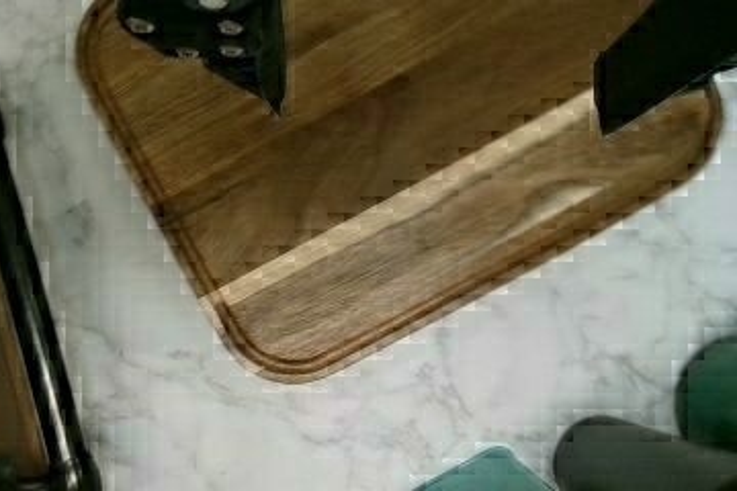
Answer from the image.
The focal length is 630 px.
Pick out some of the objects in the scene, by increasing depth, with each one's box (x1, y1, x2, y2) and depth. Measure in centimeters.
1. dark green object: [676, 336, 737, 452]; 42.5 cm
2. wooden cutting board: [78, 0, 719, 383]; 44.1 cm

